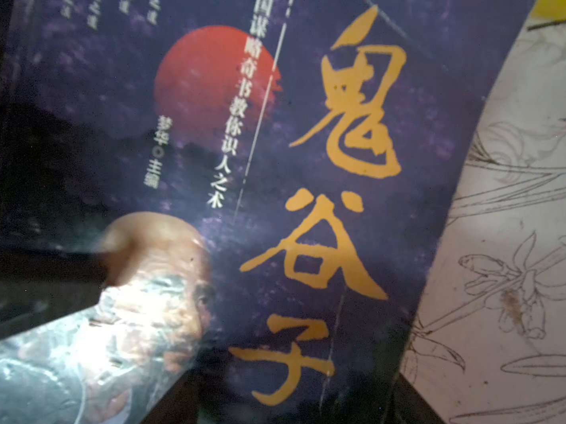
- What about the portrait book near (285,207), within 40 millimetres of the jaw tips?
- Nope.
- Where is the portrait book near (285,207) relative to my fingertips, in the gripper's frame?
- Left: 2 millimetres; up: 57 millimetres; forward: 18 millimetres.
